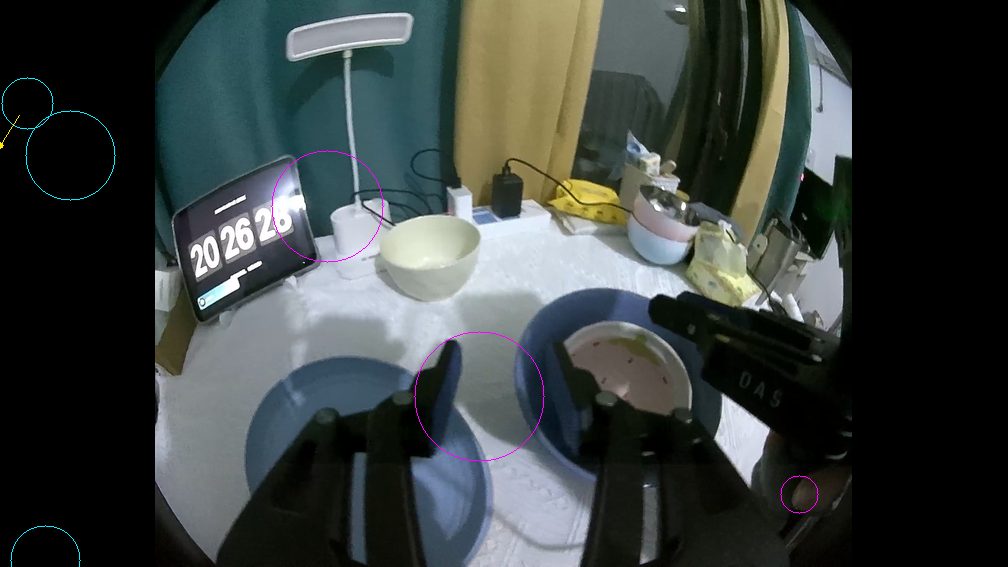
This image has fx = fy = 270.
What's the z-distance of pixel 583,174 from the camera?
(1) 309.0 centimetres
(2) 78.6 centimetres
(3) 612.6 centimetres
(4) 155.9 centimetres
(2) 78.6 centimetres
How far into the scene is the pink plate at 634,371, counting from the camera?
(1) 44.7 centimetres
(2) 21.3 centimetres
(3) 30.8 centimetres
(2) 21.3 centimetres
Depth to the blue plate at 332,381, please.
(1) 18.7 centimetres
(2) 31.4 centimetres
(1) 18.7 centimetres
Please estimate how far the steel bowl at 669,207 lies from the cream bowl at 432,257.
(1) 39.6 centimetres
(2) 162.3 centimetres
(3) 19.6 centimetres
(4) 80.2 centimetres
(1) 39.6 centimetres
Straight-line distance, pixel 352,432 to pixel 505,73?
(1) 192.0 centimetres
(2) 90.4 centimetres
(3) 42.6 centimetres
(3) 42.6 centimetres
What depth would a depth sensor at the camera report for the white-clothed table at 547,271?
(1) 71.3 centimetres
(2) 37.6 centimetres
(2) 37.6 centimetres
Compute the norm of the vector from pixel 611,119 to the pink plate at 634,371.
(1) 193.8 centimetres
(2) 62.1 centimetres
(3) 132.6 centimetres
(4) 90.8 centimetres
(4) 90.8 centimetres
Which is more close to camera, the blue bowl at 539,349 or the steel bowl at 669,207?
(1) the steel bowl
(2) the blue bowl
(2) the blue bowl
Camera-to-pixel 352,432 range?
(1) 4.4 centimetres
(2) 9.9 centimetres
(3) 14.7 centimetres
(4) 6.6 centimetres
(4) 6.6 centimetres
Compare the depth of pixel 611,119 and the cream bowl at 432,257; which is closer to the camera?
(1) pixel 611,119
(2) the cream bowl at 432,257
(2) the cream bowl at 432,257
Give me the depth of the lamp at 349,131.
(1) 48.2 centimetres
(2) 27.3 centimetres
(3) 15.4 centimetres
(2) 27.3 centimetres
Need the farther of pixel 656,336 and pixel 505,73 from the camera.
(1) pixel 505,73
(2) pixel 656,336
(1) pixel 505,73
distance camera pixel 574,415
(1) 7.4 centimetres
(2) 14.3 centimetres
(1) 7.4 centimetres
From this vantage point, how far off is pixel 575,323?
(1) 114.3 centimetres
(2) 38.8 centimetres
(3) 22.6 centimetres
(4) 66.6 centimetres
(3) 22.6 centimetres
